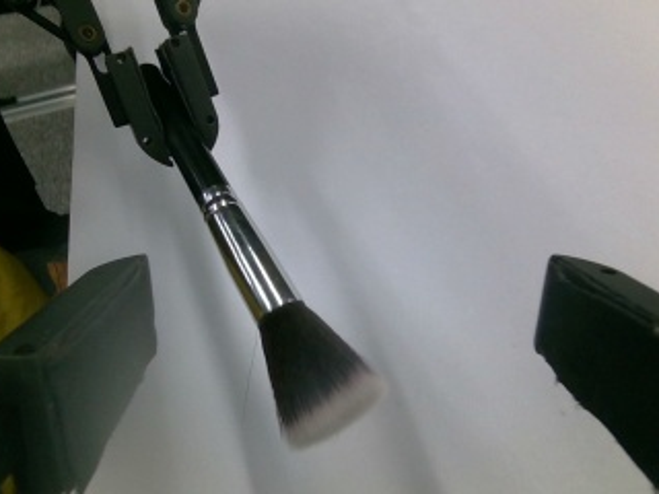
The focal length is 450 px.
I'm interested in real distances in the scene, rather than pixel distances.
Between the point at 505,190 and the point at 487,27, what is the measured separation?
12.8 cm

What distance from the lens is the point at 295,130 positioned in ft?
0.80

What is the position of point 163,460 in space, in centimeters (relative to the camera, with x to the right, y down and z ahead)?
(-6.2, 7.9, 16.3)

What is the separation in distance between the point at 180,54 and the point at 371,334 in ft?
0.42

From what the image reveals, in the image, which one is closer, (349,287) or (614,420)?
(614,420)

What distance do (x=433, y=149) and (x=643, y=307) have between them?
0.17 metres

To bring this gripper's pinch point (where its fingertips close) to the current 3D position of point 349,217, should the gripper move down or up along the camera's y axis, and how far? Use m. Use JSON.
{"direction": "up", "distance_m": 0.021}

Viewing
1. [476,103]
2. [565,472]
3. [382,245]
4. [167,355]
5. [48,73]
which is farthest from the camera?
[48,73]

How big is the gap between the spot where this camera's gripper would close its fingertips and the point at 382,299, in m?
0.09

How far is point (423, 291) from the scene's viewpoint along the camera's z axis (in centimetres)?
19.6

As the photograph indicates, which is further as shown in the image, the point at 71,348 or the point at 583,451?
the point at 583,451

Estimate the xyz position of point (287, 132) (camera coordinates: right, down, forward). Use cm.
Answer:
(-2.3, -6.3, 24.4)

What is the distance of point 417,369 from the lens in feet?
0.59

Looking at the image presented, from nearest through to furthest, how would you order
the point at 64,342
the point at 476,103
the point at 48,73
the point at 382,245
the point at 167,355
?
the point at 64,342 → the point at 167,355 → the point at 382,245 → the point at 476,103 → the point at 48,73

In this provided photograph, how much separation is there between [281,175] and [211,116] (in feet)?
0.25

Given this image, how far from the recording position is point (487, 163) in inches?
9.07

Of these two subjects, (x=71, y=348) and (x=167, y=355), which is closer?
(x=71, y=348)

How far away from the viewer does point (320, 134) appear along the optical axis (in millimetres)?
242

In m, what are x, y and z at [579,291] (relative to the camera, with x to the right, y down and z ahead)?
(0.047, 0.008, 0.086)

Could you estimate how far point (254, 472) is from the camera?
0.16m

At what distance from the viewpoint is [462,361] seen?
180 mm

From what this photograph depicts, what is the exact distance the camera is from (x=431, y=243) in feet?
0.68

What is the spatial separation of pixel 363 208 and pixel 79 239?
0.14m

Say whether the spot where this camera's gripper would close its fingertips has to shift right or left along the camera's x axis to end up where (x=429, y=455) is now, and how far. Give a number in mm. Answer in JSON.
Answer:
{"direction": "right", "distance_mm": 33}

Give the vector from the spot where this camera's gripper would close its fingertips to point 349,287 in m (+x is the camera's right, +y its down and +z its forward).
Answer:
(0.005, 0.011, 0.084)

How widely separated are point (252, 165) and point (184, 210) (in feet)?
0.14

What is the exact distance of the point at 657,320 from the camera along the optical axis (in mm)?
71
